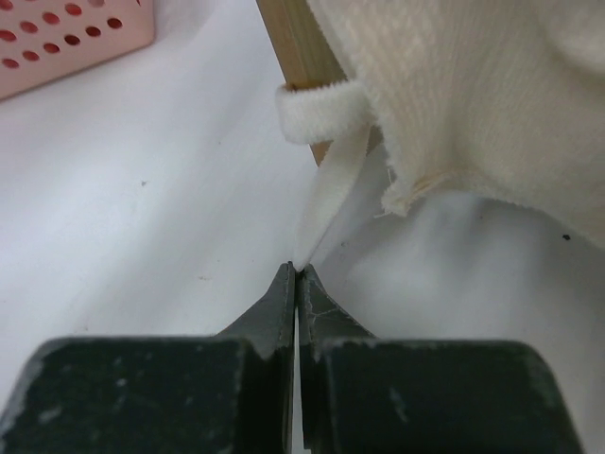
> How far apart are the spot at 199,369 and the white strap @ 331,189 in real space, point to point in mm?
Approximately 86mm
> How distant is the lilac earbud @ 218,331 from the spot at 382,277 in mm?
Lilac earbud not visible
